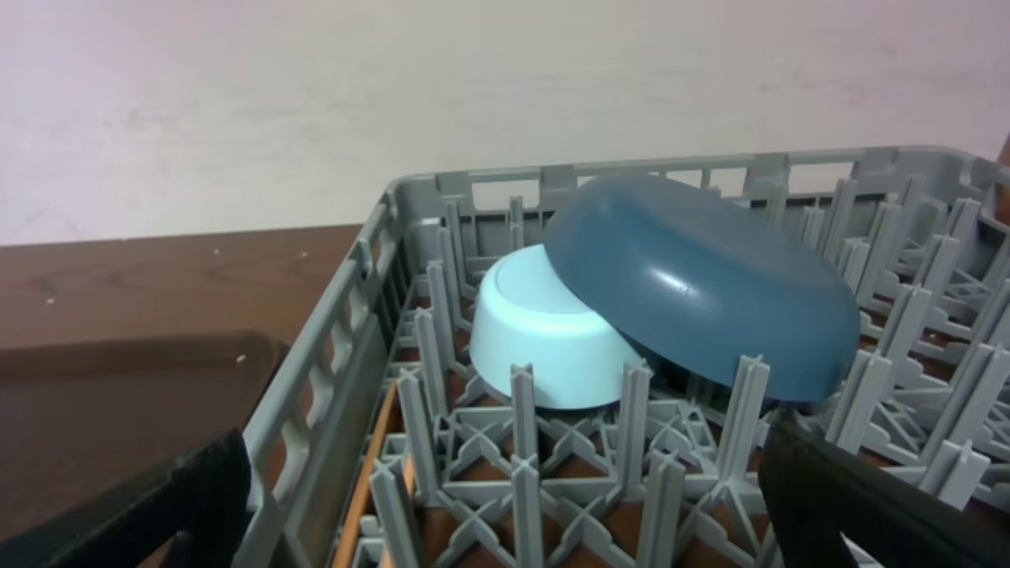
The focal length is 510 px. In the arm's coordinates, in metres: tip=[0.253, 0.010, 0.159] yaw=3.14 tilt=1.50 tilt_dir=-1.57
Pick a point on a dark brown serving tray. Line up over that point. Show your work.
Dark brown serving tray: at (111, 403)
Going straight down, the gripper lands: below the picture
Offset right in the picture ≈ -0.297 m
Offset up in the picture ≈ 0.211 m
Picture right, in the arm's axes = (cos(yaw), sin(yaw)) = (cos(3.14), sin(3.14)) = (-1.000, 0.002)
Picture up, in the arm's axes = (-sin(yaw), cos(yaw)) = (-0.002, -1.000)
Move = offset right × picture right + offset up × picture up = -0.297 × (-1.000, 0.002) + 0.211 × (-0.002, -1.000) = (0.297, -0.212) m
Target = tip + move = (0.253, 0.010) + (0.297, -0.212) = (0.550, -0.202) m
Length of the move = √(0.297² + (-0.212)²) = 0.365 m
Already lined up (within 0.02 m)? 0.365 ≥ 0.02, so no
